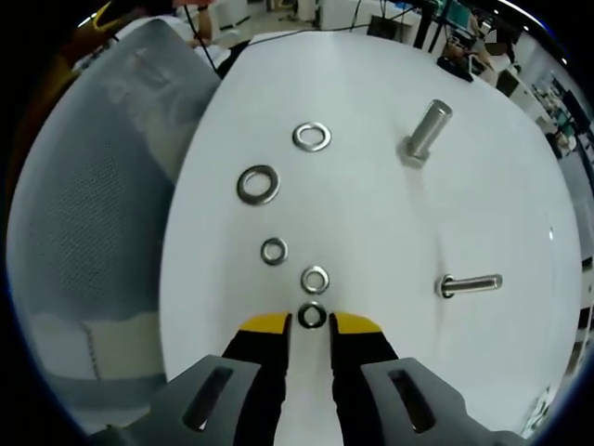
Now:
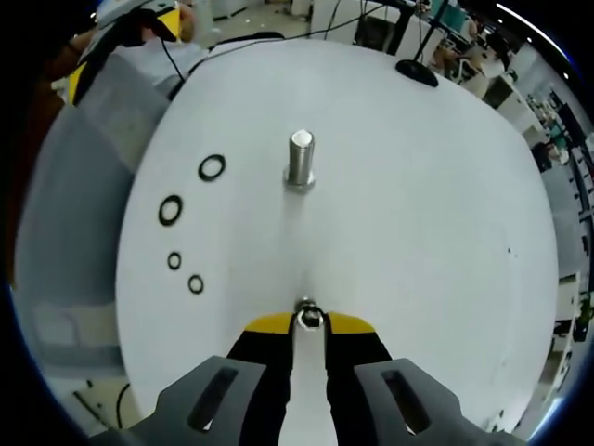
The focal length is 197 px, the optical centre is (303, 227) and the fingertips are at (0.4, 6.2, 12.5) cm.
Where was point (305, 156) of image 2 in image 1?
[437, 126]
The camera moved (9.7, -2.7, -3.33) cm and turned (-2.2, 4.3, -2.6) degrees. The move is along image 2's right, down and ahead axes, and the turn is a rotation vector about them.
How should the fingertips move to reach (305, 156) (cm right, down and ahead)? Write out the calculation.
In image 1: (437, 126)
Lens distortion: too large to triangulate
Depth ~ 14.2 cm
Right of the camera ~ 0.2 cm
Down from the camera ~ -5.3 cm
Offset = (right, down, depth) - fingertips = (0.2, -5.3, 14.2) - (0.4, 6.2, 12.5) = (-0.2, -11.5, 1.7) cm
Between the fingers? no
